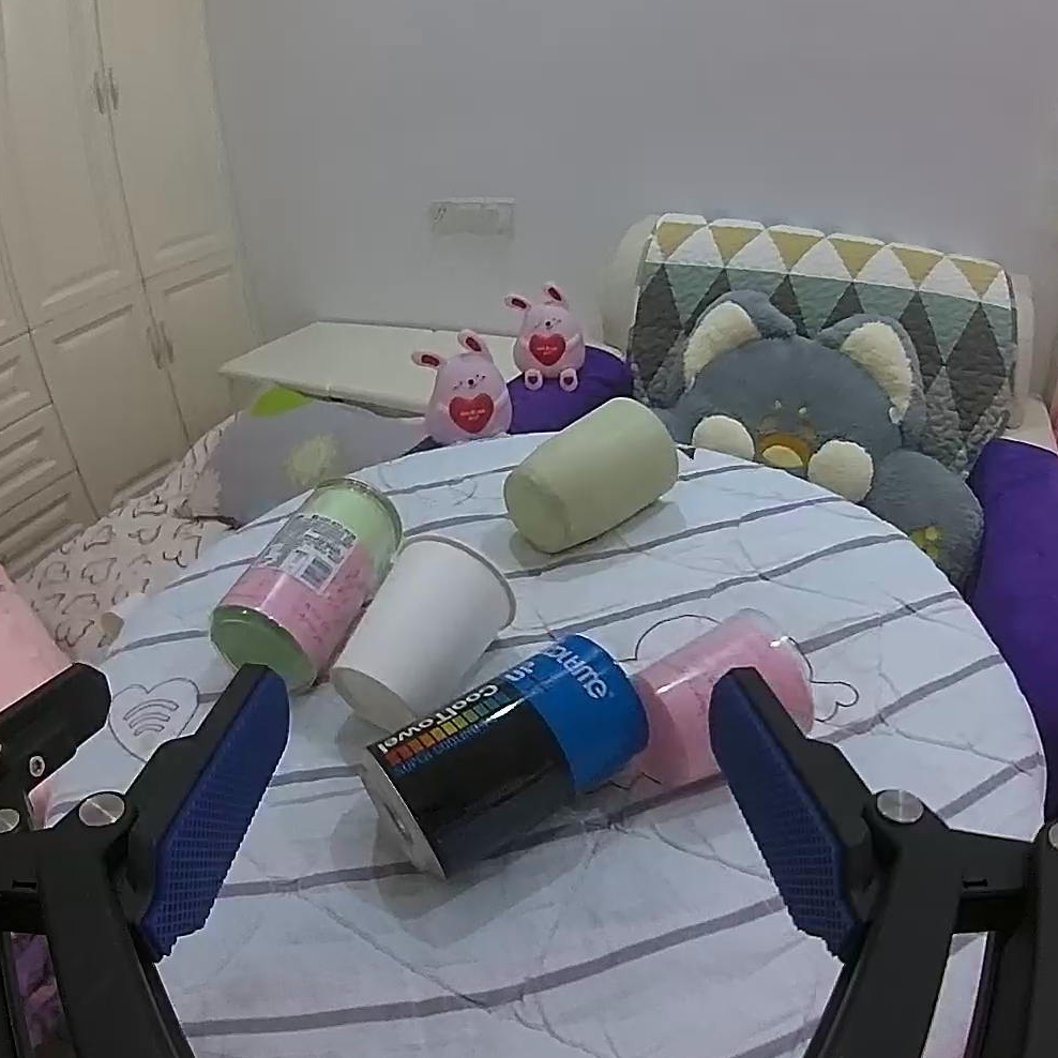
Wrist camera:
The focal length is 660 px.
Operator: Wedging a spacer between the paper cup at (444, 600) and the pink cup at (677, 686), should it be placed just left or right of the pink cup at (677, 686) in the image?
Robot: Left
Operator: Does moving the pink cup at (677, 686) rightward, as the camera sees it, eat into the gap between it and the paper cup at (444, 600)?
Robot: No
